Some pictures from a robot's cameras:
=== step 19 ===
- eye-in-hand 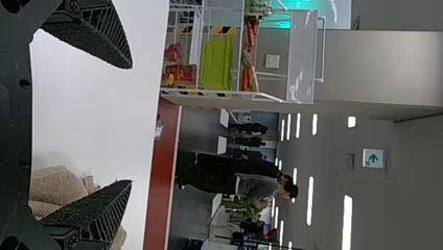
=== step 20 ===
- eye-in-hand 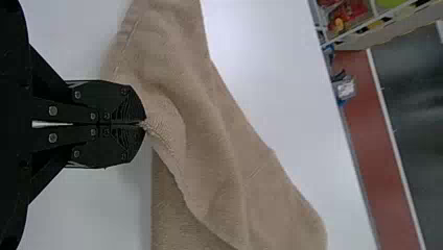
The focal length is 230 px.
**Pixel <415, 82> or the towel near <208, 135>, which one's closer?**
the towel near <208, 135>

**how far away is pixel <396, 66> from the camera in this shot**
3.0 metres

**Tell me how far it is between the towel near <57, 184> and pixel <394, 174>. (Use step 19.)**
3.3 metres

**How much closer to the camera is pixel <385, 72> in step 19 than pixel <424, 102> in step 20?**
1.4 metres

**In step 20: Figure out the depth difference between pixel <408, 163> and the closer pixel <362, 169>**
0.6 metres

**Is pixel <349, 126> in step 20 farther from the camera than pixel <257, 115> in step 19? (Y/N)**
N

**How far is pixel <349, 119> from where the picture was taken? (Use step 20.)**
2.1 metres

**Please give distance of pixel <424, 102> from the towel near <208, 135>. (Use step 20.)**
4.4 metres

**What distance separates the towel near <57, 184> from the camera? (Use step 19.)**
0.3 metres

